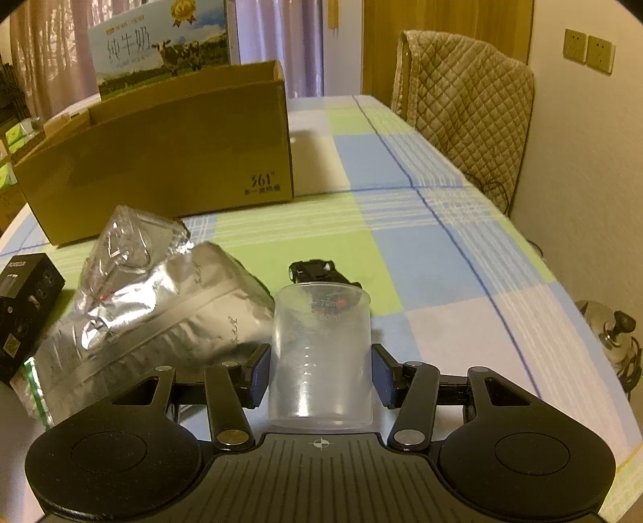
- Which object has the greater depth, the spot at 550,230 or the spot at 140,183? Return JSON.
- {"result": "spot at 550,230"}
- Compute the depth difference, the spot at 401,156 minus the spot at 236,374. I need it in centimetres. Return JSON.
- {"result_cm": 29.1}
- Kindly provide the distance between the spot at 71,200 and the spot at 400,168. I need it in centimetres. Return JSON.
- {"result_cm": 40.6}
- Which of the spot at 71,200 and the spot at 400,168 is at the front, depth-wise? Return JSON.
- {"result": "spot at 71,200"}
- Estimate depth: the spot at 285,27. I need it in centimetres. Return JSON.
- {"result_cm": 103.1}
